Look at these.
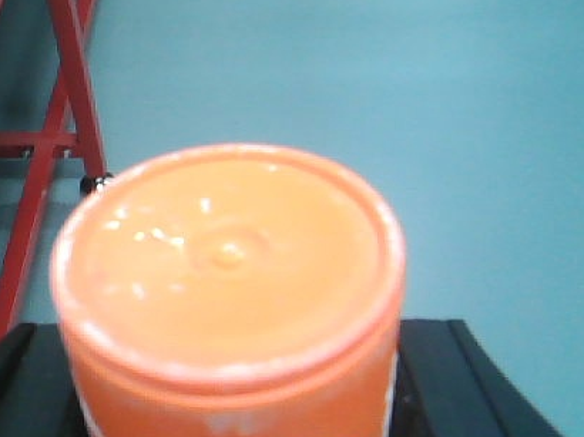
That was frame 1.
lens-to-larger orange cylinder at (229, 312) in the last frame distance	0.3 ft.
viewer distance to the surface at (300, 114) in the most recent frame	5.6 ft.
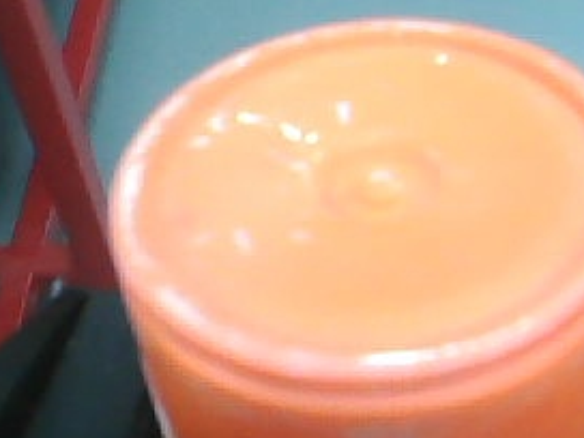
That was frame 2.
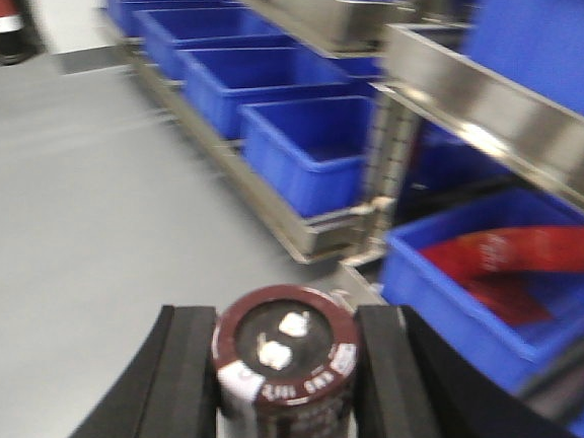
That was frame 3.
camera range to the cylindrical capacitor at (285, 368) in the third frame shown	0.4 ft.
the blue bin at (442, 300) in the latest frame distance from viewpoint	3.2 ft.
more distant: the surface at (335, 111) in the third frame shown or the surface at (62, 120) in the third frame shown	The surface at (62, 120) in the third frame shown.
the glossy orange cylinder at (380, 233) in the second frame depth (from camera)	0.3 ft.
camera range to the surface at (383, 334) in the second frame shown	0.3 ft.
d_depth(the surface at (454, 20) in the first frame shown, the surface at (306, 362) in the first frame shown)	6.2 ft.
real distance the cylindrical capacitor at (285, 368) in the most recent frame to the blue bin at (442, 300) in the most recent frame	3.0 ft.
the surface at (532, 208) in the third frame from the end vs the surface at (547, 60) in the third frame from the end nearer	The surface at (532, 208) in the third frame from the end.
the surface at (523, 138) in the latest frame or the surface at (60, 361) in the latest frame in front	The surface at (523, 138) in the latest frame.
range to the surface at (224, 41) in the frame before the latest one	5.3 ft.
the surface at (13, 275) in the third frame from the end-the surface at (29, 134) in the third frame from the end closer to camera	The surface at (13, 275) in the third frame from the end.
